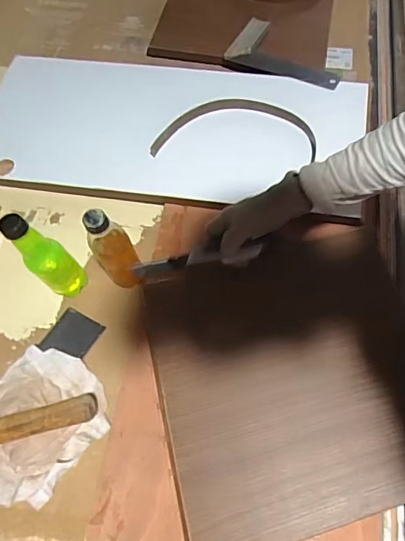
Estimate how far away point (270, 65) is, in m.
0.879
